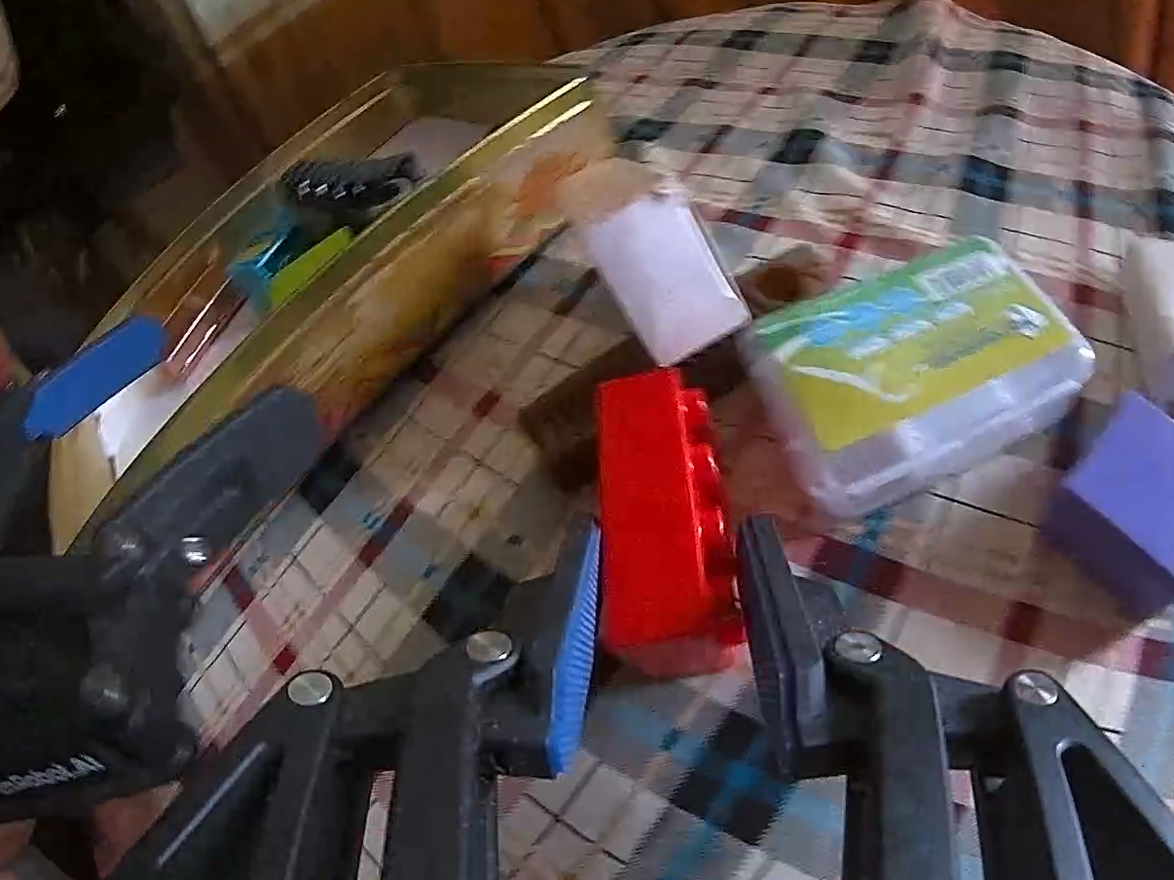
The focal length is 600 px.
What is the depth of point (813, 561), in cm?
13.1
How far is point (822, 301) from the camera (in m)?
0.15
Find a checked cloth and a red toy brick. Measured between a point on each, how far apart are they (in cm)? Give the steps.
Checked cloth: at (391, 562), depth ≈ 15.9 cm
Red toy brick: at (667, 567), depth ≈ 10.7 cm
Gap across the image ≈ 8.4 cm
Depth gap = 15.9 - 10.7 = 5.2 cm
Distance = sqrt(gap across the image^2 + depth gap^2) = sqrt(8.4^2 + 5.2^2) = 9.9 cm
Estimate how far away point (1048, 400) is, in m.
0.12
